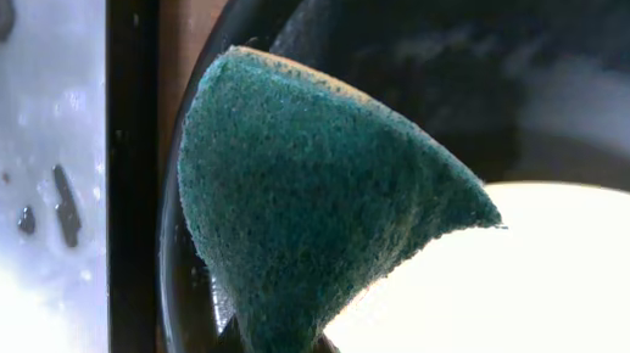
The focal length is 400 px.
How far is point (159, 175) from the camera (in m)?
0.18
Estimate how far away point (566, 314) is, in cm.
14.2
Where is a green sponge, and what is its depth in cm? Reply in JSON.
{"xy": [324, 189], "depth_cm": 7.2}
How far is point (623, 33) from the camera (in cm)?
12.6
